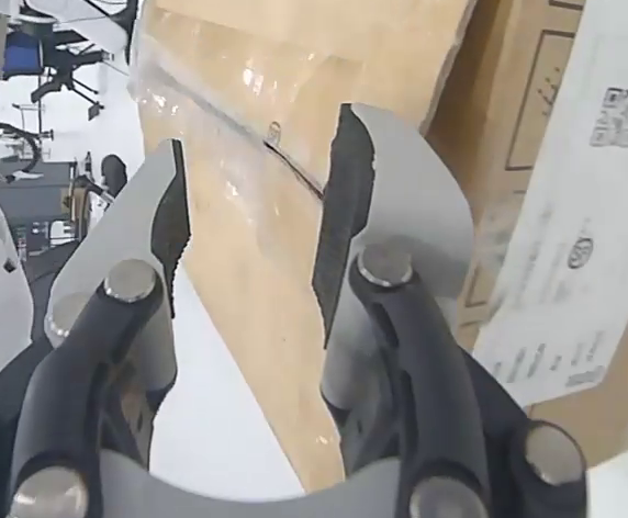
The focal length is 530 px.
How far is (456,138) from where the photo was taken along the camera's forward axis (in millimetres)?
124

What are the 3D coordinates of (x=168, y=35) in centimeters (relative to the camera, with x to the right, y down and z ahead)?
(-9.2, -13.6, 30.2)

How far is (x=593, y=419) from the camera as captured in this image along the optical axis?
0.220m

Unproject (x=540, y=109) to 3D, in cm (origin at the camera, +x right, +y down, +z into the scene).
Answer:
(5.1, -3.4, 12.0)

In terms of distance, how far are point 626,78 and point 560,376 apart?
0.101 metres

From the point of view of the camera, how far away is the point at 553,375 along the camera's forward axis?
18.6cm

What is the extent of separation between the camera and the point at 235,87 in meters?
0.215

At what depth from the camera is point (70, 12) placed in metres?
2.045

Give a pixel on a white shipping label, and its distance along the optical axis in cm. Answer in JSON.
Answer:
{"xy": [619, 183], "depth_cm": 15.1}

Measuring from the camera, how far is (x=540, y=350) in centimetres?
17.3

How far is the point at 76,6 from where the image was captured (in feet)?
6.680

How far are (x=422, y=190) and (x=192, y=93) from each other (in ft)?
0.689

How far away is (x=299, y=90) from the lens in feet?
0.551
